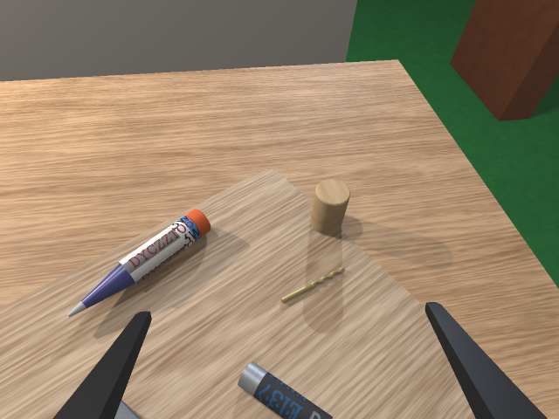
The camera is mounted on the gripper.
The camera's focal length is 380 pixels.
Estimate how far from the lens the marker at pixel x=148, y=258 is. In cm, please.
About 23.8 centimeters from the camera.

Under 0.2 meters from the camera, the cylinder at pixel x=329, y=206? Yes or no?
No.

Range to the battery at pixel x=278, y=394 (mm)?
The depth is 195 millimeters.

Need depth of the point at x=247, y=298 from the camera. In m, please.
About 0.243 meters.

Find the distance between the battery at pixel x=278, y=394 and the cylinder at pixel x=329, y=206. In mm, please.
It comes to 117 millimeters.

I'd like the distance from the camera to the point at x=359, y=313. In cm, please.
The camera is 24.0 centimeters from the point at x=359, y=313.

